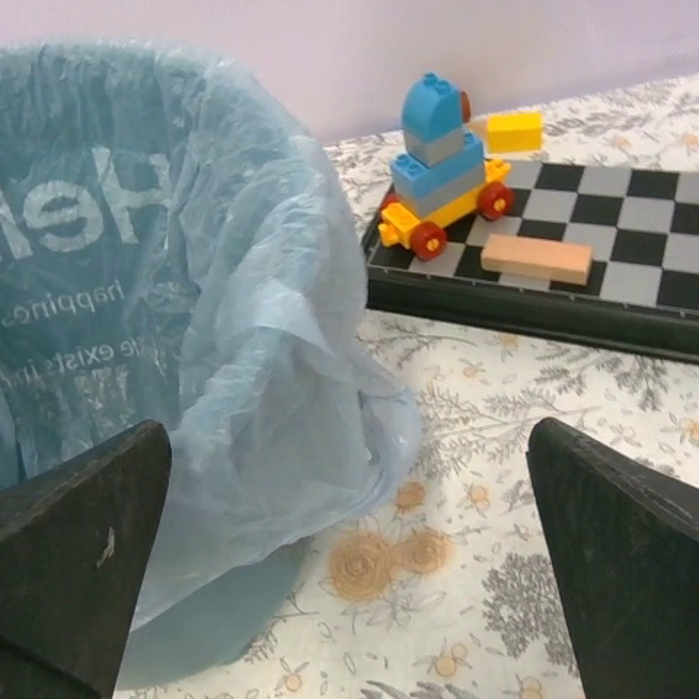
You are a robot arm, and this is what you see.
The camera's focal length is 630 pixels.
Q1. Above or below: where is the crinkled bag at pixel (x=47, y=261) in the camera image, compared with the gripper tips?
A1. The crinkled bag at pixel (x=47, y=261) appears above the gripper tips in the camera image.

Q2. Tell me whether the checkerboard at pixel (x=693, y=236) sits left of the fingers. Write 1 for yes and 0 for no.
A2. 0

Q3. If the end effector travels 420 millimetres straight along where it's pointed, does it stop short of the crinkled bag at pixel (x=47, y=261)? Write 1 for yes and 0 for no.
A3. 0

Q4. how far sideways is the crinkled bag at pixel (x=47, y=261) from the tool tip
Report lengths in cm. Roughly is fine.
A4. Something like 16 centimetres to the left.

